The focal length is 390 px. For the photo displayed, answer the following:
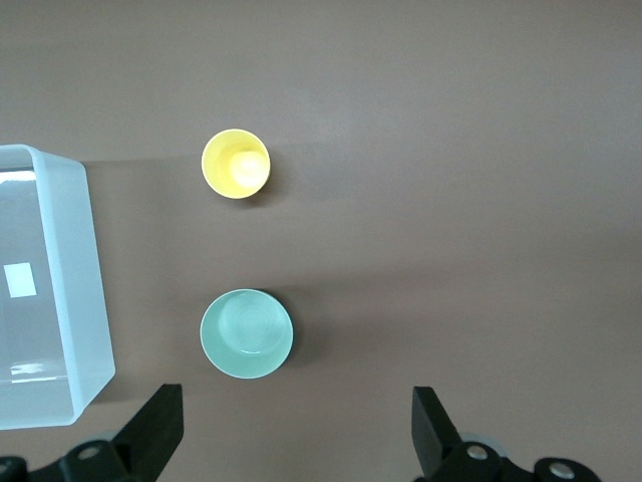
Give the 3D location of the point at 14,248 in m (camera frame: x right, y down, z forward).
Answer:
(-0.423, 0.004, 0.526)

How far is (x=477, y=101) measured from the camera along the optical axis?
1.645 ft

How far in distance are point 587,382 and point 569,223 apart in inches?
9.46

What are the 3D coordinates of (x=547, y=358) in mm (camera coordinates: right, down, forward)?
(324, 165, 561)

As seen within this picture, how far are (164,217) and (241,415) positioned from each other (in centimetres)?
30.8

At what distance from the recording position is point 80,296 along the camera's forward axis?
47.4 centimetres

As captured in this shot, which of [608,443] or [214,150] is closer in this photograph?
[214,150]

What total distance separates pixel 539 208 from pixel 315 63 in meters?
0.355

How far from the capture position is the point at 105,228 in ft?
1.722

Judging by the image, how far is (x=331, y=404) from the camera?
0.570 m

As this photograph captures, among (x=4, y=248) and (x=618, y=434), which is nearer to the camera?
(x=4, y=248)

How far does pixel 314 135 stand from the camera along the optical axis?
20.02 inches

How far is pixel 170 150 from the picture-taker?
0.510 metres

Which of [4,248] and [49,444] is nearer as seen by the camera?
[4,248]

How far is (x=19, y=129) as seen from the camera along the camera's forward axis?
502 mm

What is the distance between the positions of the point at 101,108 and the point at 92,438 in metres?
0.475

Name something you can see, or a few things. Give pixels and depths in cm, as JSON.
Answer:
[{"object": "bowl", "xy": [247, 334], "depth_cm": 54.9}]

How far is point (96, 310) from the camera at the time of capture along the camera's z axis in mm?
513
